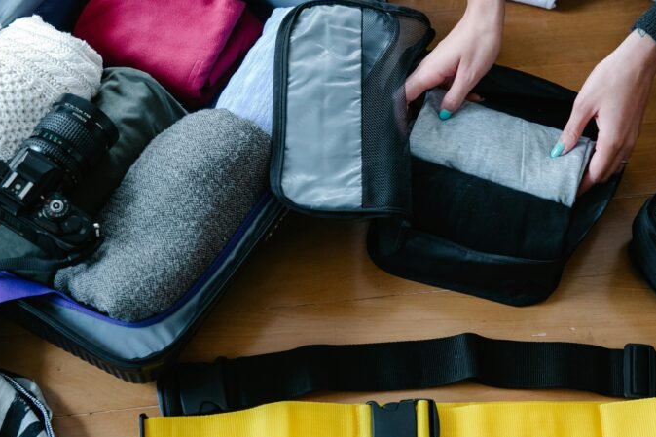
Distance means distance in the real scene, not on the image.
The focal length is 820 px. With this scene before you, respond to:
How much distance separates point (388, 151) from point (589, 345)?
0.35 meters

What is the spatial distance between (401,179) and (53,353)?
1.59 ft

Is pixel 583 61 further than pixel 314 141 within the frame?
Yes

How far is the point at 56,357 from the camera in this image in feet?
3.44

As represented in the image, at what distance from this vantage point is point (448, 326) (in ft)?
3.44

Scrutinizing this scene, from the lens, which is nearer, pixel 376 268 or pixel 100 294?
pixel 100 294

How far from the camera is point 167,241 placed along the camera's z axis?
36.4 inches

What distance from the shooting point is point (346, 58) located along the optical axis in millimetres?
1000

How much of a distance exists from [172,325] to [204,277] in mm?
64

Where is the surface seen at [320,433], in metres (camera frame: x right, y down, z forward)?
(-0.01, 0.25, 0.97)

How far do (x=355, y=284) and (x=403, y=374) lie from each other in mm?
135

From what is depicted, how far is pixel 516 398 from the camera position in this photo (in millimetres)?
1013

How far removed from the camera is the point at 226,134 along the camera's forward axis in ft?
3.17

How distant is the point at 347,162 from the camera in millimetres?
964

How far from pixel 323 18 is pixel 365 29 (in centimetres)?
5

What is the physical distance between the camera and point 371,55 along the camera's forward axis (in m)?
1.00

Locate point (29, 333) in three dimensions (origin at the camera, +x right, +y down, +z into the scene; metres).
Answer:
(-0.37, 0.14, 1.06)

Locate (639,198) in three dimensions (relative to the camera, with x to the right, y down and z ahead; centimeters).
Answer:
(43, -3, 112)

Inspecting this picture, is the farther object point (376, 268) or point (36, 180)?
point (376, 268)

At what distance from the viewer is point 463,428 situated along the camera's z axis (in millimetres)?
980

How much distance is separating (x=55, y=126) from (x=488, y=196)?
19.5 inches
